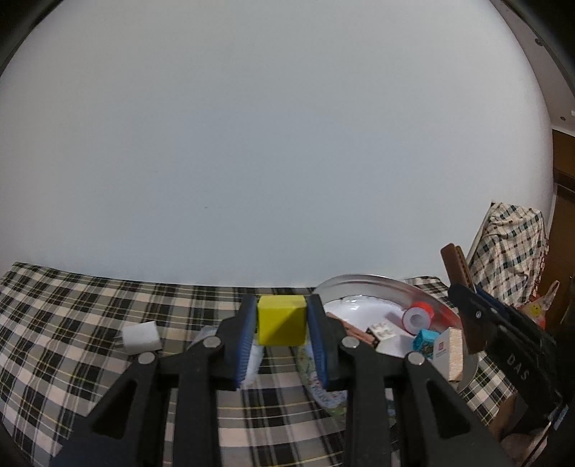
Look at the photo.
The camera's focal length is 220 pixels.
**Question:** What's the camera depth reading for the spot at (391, 165)?
Options: 0.583 m | 0.932 m | 0.365 m
**Answer:** 0.365 m

**Question:** What's the camera depth reading for the tan-topped box located at (447, 354)?
Options: 0.285 m | 0.195 m
**Answer:** 0.195 m

**Question:** What's the camera depth reading for the red tape roll located at (417, 316)?
Options: 0.296 m | 0.592 m
**Answer:** 0.296 m

**Question:** What's the camera depth reading for the yellow cube located at (282, 320)?
Options: 0.069 m | 0.043 m | 0.180 m | 0.112 m
**Answer:** 0.112 m

**Question:** What's the camera depth reading for the brown bar located at (354, 329)?
Options: 0.147 m | 0.417 m | 0.248 m
**Answer:** 0.248 m

**Question:** What's the camera depth reading for the teal block located at (424, 340)?
Options: 0.251 m | 0.065 m | 0.493 m | 0.128 m
**Answer:** 0.251 m

**Question:** which is nearer, the round tin located at (359, 282) or the white brick located at (383, 329)
Options: the white brick | the round tin
**Answer:** the white brick

**Question:** What distance separates the white charger located at (140, 338) from the camera?
Options: 0.100 m | 0.205 m
**Answer:** 0.205 m

